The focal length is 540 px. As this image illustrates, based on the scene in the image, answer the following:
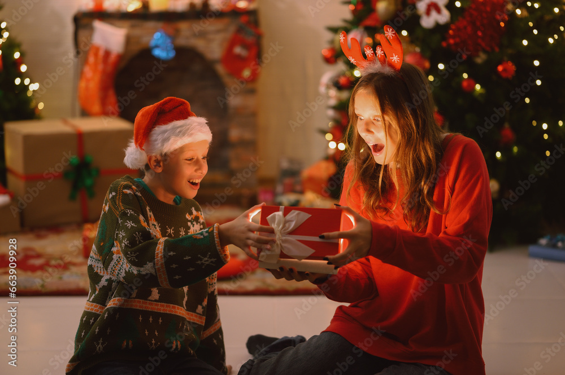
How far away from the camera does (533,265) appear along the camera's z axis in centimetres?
295

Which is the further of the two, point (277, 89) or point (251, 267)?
point (277, 89)

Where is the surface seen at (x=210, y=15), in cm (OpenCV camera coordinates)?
(-56, -134, 422)

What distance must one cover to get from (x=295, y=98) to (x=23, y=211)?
2406 mm

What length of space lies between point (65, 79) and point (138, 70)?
699 mm

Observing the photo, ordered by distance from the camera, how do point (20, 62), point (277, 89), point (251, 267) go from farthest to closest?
point (277, 89) → point (20, 62) → point (251, 267)

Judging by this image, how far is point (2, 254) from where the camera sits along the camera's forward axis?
3090 mm

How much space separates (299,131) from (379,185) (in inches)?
133

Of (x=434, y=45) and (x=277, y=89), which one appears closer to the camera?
(x=434, y=45)

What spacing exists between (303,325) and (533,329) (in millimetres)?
932

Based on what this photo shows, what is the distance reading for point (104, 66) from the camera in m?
4.22

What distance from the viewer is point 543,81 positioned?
10.2 feet

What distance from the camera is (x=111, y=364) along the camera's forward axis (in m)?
1.39

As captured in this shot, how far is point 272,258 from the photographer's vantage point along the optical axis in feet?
4.39

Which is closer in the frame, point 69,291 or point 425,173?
point 425,173

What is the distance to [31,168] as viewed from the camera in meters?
3.53

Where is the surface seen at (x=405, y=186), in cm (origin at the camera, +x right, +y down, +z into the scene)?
(34, 0, 150)

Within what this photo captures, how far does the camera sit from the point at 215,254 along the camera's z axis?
51.1 inches

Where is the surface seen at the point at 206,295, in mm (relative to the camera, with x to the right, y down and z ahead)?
(-232, 329, 1656)

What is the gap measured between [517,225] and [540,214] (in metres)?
0.14

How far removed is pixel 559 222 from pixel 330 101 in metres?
1.65

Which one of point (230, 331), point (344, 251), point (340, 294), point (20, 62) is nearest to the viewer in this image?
point (344, 251)

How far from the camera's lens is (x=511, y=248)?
3.24m
